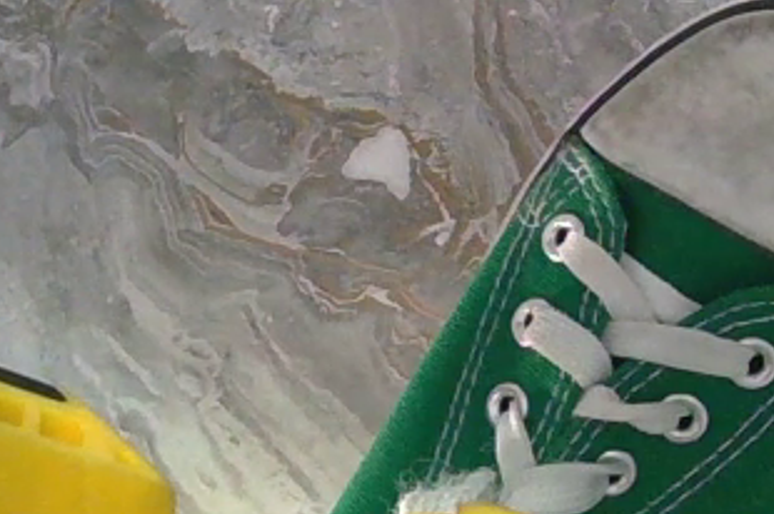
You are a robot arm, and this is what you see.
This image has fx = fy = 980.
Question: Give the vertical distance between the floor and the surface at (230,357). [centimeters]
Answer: It's 0.0 centimeters up.

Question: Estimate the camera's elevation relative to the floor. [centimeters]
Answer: It's 22.5 centimeters up.

